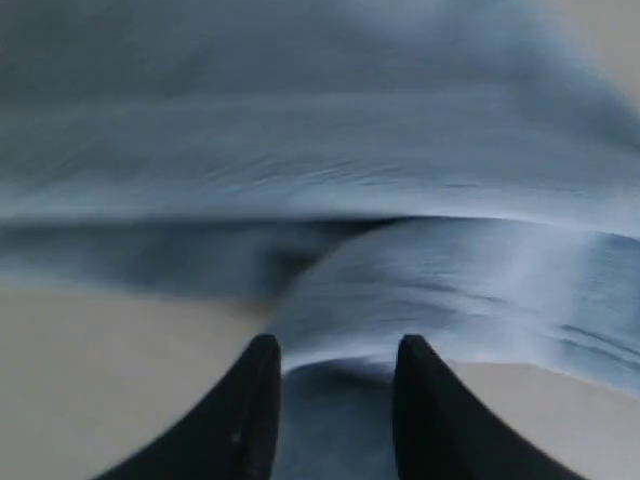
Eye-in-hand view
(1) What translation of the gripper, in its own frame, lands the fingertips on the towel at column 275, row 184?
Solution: 2.4 cm to the left, 2.1 cm up, 8.7 cm forward.
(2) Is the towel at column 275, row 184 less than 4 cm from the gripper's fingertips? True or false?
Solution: False.
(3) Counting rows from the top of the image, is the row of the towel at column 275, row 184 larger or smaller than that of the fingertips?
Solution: Smaller.
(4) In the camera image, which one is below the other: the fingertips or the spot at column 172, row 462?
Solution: The spot at column 172, row 462.
